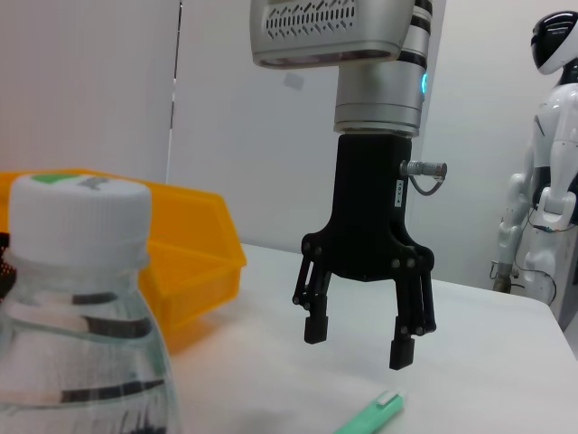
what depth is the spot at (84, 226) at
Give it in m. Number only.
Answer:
0.13
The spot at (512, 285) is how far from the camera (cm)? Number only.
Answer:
228
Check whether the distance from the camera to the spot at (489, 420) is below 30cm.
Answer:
No.
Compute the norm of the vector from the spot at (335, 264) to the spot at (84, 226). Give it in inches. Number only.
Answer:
11
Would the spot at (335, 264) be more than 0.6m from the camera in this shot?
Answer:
No.
